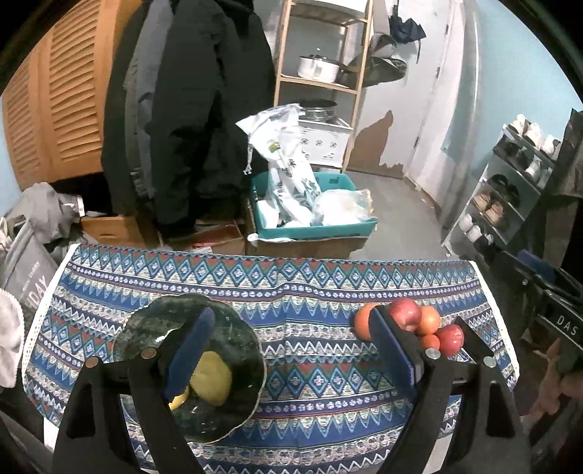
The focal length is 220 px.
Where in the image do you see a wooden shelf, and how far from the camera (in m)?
(320, 84), 0.604 m

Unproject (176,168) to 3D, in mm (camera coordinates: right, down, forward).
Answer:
(-284, -193, 482)

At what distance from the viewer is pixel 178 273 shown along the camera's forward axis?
39.7cm

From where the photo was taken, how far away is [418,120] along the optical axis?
139.2 cm

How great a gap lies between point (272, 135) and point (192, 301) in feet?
1.37

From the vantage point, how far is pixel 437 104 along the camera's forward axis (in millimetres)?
1214

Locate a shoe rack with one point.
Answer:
(510, 189)

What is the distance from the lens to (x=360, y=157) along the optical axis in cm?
163.2

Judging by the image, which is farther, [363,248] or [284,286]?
[363,248]

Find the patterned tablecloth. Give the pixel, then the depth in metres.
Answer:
(310, 327), 0.346 metres

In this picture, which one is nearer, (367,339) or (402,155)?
(367,339)

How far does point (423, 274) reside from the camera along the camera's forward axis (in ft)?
1.54

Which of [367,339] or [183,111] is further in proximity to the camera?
[183,111]

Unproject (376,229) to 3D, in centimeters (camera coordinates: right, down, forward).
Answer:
(49.3, -9.4, 120.5)

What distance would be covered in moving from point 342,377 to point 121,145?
2.362ft

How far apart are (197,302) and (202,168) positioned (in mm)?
425

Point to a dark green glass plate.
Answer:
(233, 412)

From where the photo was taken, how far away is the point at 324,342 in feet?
1.10

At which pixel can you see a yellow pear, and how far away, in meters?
[213, 379], 0.242 meters

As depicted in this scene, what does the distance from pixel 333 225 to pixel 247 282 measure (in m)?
0.29

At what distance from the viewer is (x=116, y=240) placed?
724 mm

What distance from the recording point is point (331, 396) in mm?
270
